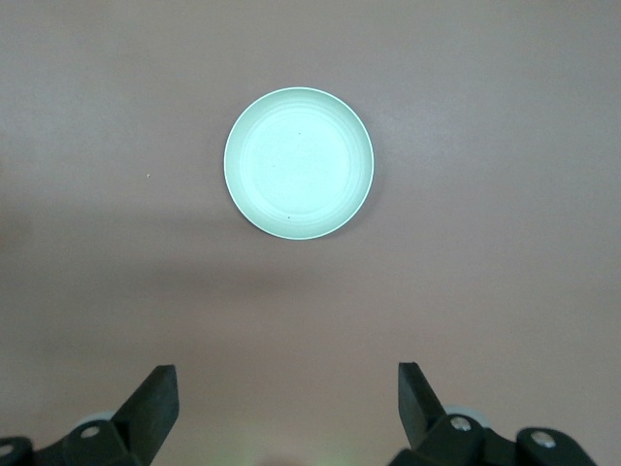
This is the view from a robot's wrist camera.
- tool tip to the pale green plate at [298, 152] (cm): 45
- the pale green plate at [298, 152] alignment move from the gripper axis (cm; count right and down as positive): [-1, -14]
